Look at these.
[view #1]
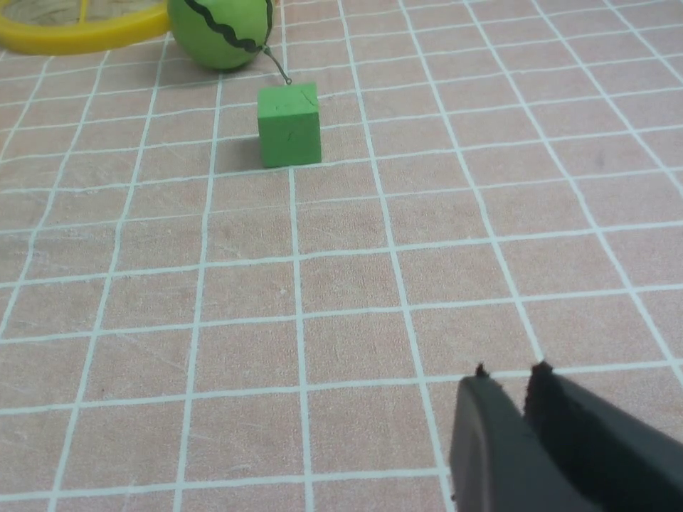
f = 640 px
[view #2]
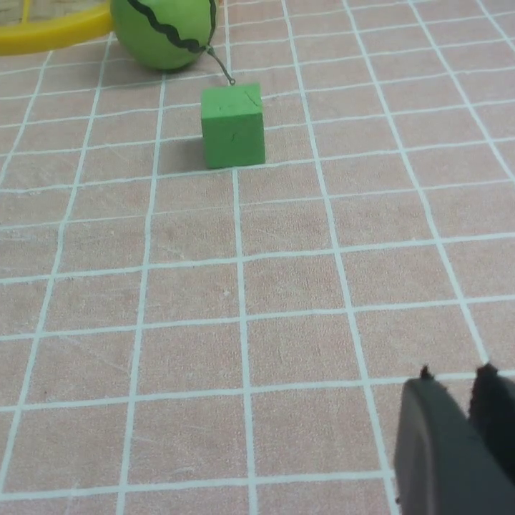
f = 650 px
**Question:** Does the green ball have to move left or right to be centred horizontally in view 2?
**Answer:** right

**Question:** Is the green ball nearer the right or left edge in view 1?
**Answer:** left

